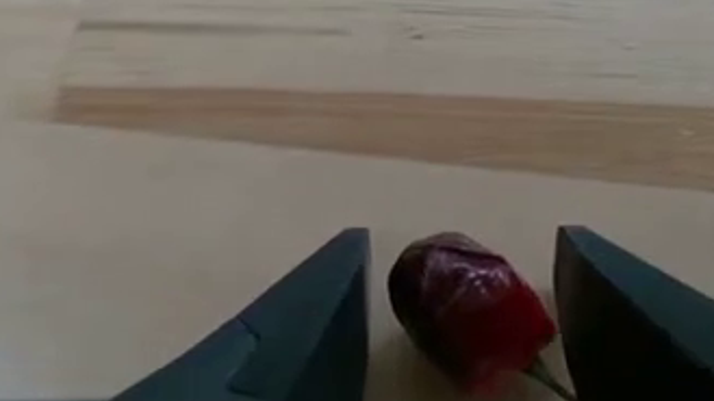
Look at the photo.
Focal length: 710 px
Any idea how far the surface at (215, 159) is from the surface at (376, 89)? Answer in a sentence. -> The direct distance between the surface at (215, 159) and the surface at (376, 89) works out to 29 millimeters.
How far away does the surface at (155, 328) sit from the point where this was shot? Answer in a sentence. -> The camera is separated from the surface at (155, 328) by 112 millimeters.
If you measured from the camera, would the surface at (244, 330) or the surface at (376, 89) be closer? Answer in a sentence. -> When the surface at (244, 330) and the surface at (376, 89) are compared by distance to the camera, the closer is the surface at (244, 330).
